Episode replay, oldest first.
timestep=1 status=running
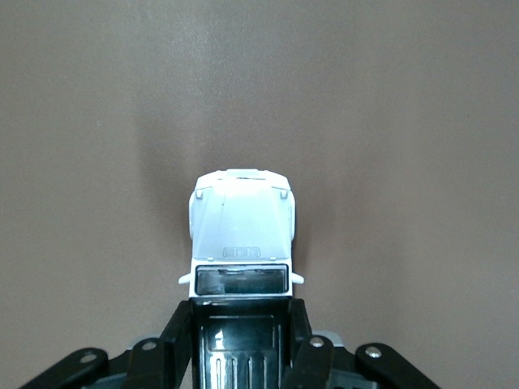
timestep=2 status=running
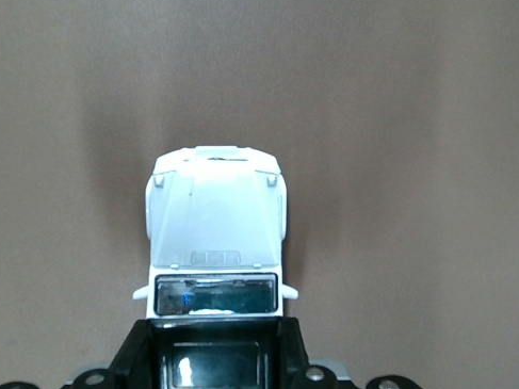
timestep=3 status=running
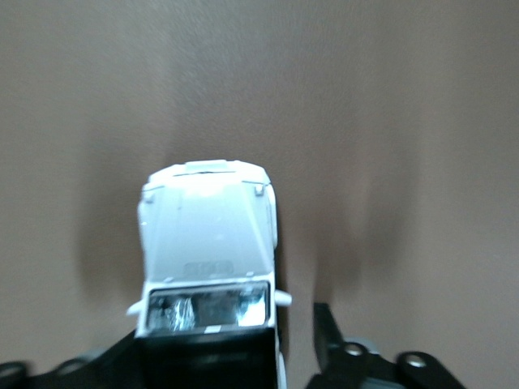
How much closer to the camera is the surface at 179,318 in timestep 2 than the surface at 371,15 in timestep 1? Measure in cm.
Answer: 2.3 cm
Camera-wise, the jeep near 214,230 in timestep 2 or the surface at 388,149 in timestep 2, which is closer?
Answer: The jeep near 214,230 in timestep 2
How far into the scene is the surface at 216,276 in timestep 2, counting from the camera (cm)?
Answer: 14.4 cm
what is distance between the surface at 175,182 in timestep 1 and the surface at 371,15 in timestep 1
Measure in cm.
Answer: 13.4 cm
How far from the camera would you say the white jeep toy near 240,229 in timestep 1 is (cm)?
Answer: 14.8 cm
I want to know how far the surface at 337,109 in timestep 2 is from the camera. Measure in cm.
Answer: 16.5 cm
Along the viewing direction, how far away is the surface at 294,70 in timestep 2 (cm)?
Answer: 16.1 cm
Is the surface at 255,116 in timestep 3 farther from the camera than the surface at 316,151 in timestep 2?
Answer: No
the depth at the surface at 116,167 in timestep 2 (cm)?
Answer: 16.3 cm
